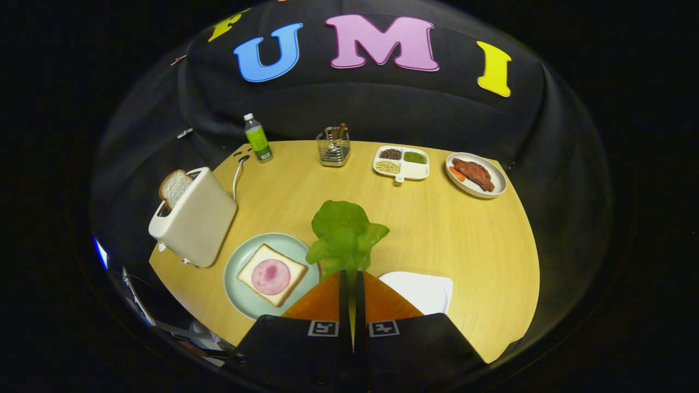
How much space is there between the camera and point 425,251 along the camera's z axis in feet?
1.023

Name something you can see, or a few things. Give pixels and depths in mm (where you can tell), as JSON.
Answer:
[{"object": "leafy greens", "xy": [344, 231]}, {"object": "cream toaster", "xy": [194, 218]}, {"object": "wire utensil holder", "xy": [333, 146]}, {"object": "green-labelled bottle", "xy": [258, 138], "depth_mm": 519}, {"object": "white tray", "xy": [424, 289], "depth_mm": 251}, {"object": "bread slice", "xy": [175, 189]}]

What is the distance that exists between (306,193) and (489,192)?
1.629 ft

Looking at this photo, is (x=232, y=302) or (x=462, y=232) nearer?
(x=232, y=302)

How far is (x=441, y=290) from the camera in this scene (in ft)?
0.799

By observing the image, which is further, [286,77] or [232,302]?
[286,77]

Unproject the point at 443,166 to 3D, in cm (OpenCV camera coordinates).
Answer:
(28.8, -13.9, 51.5)

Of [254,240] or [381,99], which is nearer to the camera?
[254,240]

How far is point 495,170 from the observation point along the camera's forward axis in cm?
44.0

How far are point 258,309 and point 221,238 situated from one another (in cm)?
22.4

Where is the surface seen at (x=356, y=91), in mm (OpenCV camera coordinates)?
(9, -449, 512)

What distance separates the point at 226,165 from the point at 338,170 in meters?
0.544

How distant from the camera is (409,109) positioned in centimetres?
53.5

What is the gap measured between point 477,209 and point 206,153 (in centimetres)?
128.1

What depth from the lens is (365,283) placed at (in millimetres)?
122

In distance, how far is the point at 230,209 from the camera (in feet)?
1.269

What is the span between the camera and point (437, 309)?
0.219m

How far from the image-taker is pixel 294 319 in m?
0.066
